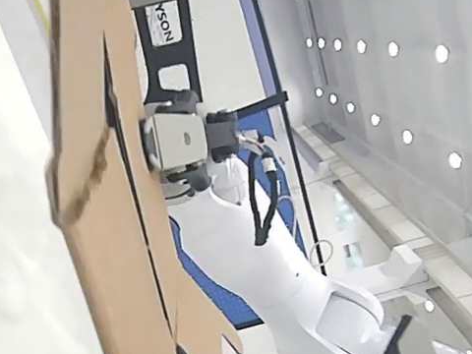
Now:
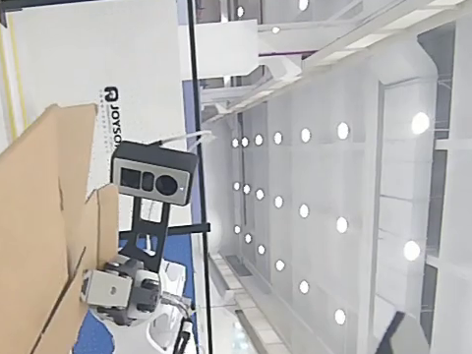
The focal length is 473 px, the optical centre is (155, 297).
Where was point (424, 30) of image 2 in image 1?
out of view
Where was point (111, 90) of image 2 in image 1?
out of view
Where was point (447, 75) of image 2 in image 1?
out of view
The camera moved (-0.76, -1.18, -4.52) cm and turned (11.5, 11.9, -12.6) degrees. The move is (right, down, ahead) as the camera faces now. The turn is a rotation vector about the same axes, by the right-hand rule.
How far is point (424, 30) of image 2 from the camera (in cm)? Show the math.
Same point in image 1: out of view, so can't triangulate
Estimated depth ≈ 423.9 cm
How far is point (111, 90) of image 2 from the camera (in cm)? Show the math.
Same point in image 1: out of view, so can't triangulate
Estimated depth ≈ 288.6 cm
